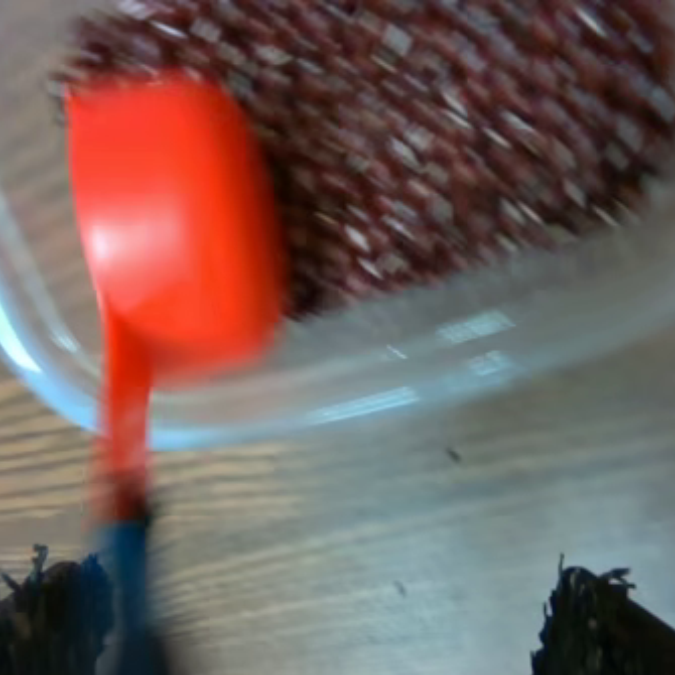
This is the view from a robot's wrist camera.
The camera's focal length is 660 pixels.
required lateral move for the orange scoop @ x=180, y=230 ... left
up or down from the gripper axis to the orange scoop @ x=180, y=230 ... up
